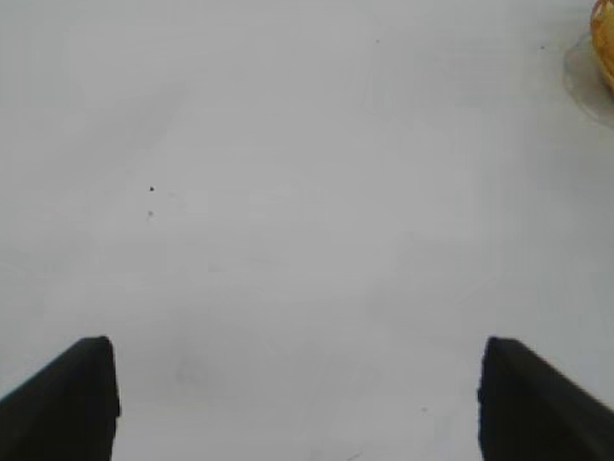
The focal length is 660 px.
Input: What is the distance between the camera and the spot at x=262, y=80? Reply in plain English.
Output: That's 50.2 centimeters.
Input: What is the distance between the camera and the spot at x=490, y=279? Reply in plain English.
Output: That's 39.2 centimeters.
Input: What is the distance between the camera and the spot at x=257, y=320? Reply in plain English.
Output: That's 38.4 centimeters.
Input: What is the distance between the camera and the spot at x=39, y=3? Reply in plain English.
Output: That's 55.7 centimeters.
